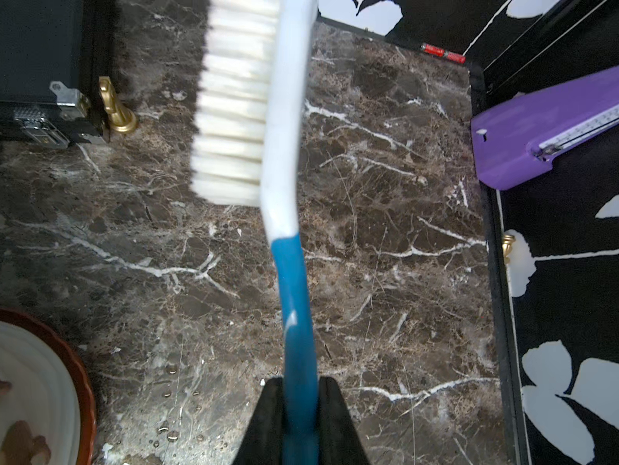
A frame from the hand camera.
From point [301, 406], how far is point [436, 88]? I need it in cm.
Roughly 49.5 cm
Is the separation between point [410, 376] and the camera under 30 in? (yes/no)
Yes
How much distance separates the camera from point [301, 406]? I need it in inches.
Roughly 2.8 in
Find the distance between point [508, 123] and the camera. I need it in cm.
Roughly 39.1 cm
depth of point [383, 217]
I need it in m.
Roughly 0.356 m
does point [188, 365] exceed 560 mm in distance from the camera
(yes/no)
No
